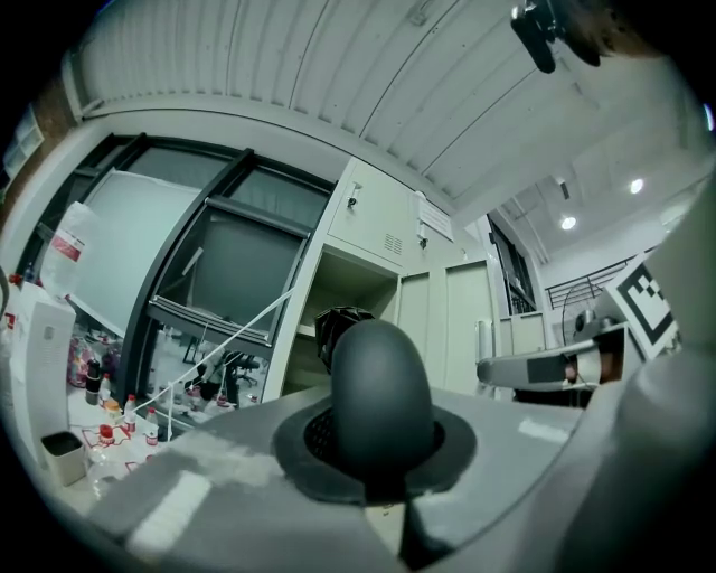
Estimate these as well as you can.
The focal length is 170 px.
Question: Can you tell how far the spot at pixel (276, 318) is from the camera?
Answer: 0.97m

Question: How far is the spot at pixel (280, 348) located from the spot at pixel (443, 357)?
Answer: 0.33m

Question: Who's closer to the camera, the spot at pixel (273, 172) or the spot at pixel (336, 238)?
Answer: The spot at pixel (336, 238)

Question: Please compute the straight-line distance between the spot at pixel (323, 151) and the spot at pixel (374, 229).
Answer: 1.25m

Question: Of the spot at pixel (280, 348) and the spot at pixel (323, 151), which sits deeper in the scene?
Answer: The spot at pixel (323, 151)

Question: The spot at pixel (374, 229) vs the spot at pixel (443, 357): is the first one nearer the camera? Write 1 for yes and 0 for no.
Answer: 0

Question: Straight-line distance, the spot at pixel (273, 172) to the spot at pixel (336, 238)?
Answer: 1.57m

